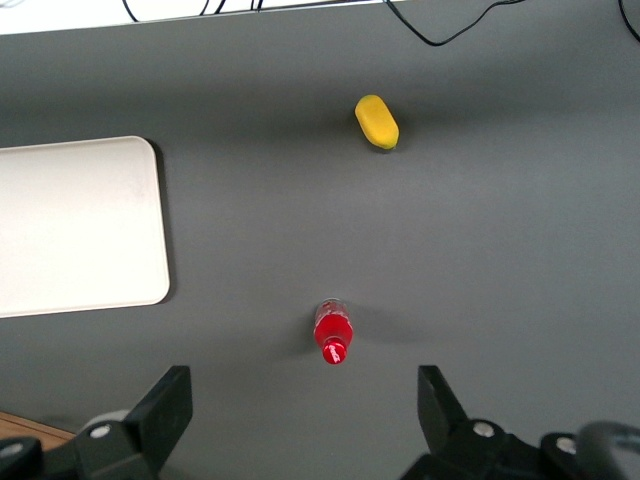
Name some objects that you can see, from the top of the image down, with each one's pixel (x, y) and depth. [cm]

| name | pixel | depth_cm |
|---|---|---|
| yellow object | [374, 117] | 56.2 |
| white tray | [81, 223] | 61.0 |
| red bottle | [333, 333] | 46.6 |

